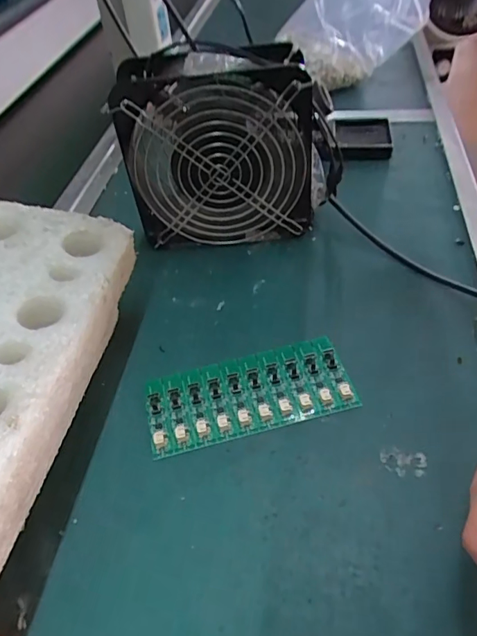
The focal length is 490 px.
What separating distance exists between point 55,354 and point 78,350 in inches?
0.64

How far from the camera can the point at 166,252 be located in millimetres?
457

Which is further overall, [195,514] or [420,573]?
[195,514]

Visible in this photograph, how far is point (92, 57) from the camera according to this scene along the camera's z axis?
1.908 ft

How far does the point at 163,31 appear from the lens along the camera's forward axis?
55.9 cm

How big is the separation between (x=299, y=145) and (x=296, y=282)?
11.1 centimetres

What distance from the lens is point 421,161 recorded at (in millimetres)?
543

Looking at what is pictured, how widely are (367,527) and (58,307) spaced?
215 millimetres

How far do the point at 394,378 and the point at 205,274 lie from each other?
0.181m

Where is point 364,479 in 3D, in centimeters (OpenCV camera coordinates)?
(7.4, 9.5, 28.9)

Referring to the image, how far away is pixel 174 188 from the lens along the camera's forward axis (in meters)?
0.410

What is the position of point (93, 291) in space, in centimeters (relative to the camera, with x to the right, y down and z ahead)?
(-8.9, -1.6, 29.9)

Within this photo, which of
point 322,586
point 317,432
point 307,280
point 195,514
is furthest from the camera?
point 307,280

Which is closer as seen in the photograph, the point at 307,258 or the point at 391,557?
the point at 391,557

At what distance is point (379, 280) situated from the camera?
41.8cm

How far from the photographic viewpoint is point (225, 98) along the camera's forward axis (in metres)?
0.359

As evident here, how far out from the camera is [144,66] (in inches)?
15.05

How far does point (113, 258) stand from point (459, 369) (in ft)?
0.811

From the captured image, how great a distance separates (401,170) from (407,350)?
0.255 m

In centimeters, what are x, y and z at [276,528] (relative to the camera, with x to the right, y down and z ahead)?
(2.1, 11.7, 27.3)

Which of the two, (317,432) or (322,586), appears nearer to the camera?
(322,586)

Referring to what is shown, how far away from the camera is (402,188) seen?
508 millimetres

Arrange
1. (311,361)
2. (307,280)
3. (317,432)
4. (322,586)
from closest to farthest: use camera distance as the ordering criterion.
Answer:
(322,586) → (317,432) → (311,361) → (307,280)
